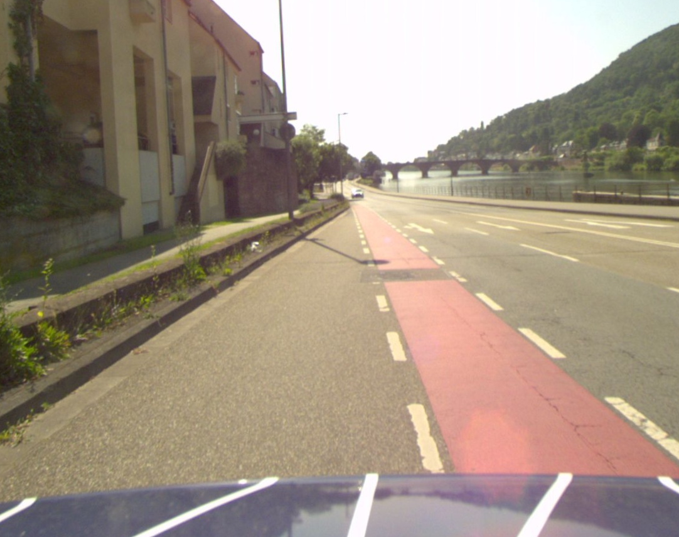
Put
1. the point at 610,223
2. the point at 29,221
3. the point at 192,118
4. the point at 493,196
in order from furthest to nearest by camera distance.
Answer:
the point at 493,196
the point at 192,118
the point at 610,223
the point at 29,221

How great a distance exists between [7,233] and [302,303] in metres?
5.54

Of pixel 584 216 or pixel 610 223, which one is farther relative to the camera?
pixel 584 216

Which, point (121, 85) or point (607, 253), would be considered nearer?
point (607, 253)

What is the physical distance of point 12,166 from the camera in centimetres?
1163

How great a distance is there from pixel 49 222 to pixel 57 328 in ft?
22.4

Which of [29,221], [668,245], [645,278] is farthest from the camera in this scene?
[668,245]

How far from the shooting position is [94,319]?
616cm

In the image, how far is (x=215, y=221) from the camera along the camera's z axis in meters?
23.8

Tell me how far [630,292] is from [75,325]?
707cm

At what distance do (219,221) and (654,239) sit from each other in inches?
662

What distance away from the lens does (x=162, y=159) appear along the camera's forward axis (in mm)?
19527

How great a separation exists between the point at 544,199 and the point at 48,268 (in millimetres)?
32730

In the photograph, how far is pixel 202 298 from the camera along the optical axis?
27.7 feet

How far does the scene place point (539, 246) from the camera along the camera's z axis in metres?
13.9

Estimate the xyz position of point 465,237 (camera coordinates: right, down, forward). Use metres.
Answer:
(3.75, -0.94, 16.63)

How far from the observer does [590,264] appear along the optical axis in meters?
10.6

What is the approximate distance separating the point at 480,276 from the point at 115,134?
1061 cm

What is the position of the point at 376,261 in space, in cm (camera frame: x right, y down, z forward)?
(83, -18, 1231)

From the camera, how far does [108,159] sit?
1532cm

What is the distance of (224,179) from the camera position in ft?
83.6

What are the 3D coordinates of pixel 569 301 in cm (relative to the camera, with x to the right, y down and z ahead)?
(315, 43, 771)

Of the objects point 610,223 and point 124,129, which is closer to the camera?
point 124,129
